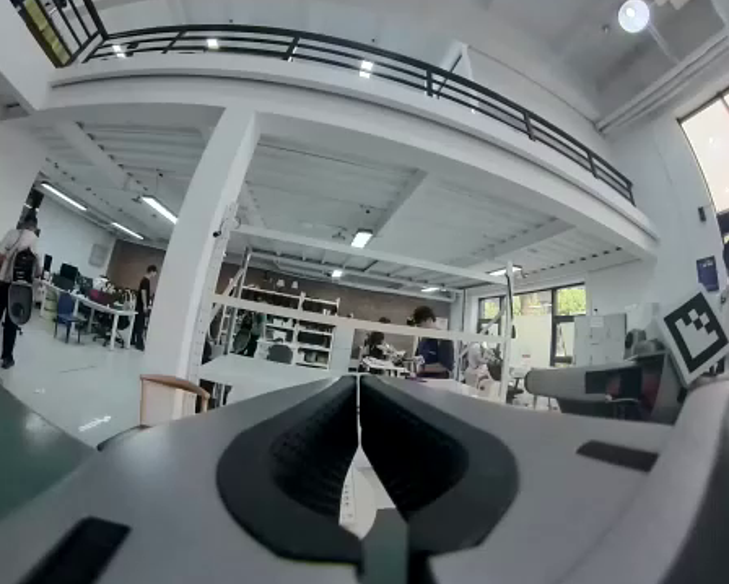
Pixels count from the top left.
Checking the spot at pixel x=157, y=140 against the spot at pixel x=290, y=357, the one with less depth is the spot at pixel x=157, y=140.
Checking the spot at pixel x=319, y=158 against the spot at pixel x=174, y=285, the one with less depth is the spot at pixel x=174, y=285.
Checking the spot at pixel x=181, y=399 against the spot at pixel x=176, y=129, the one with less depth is the spot at pixel x=181, y=399.
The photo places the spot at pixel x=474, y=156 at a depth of 1.6 metres.
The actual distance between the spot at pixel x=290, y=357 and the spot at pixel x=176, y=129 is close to 4.0 metres.
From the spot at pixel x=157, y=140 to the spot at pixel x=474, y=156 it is 3.2 metres.
